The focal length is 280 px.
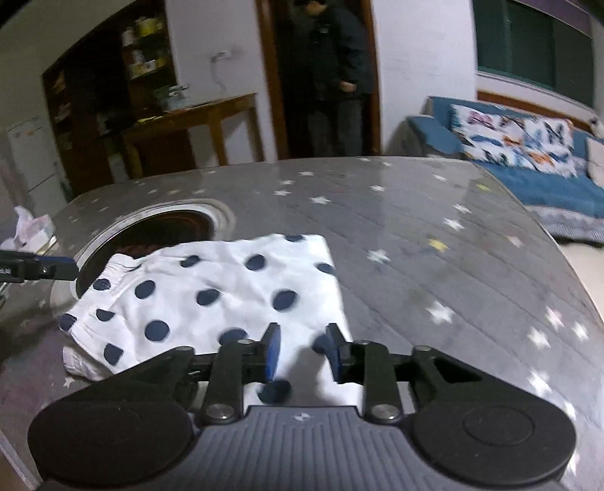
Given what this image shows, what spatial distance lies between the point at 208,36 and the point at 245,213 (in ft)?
7.430

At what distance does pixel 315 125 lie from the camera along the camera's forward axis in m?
2.104

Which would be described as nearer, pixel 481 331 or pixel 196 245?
pixel 481 331

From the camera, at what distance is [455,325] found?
222 mm

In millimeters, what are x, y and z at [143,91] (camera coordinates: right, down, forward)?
(-1655, -1798, 2158)

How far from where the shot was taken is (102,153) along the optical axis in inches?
110.62

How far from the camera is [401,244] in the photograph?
32.2 cm

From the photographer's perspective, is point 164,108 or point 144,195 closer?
point 144,195

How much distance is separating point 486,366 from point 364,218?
0.253 m

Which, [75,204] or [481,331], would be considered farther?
[75,204]

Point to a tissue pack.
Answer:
(34, 227)

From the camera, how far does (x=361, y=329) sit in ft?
0.774

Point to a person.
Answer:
(332, 76)

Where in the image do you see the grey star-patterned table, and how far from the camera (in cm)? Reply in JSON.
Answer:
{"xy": [415, 234], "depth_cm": 33.5}

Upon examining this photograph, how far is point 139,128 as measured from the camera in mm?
1460

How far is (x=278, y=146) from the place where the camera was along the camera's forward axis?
222.2 cm

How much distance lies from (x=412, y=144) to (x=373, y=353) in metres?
1.798

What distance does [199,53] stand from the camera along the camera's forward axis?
1.745 metres

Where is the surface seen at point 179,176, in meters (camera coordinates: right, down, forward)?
(-0.311, -0.223, 0.638)

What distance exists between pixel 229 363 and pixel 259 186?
458mm
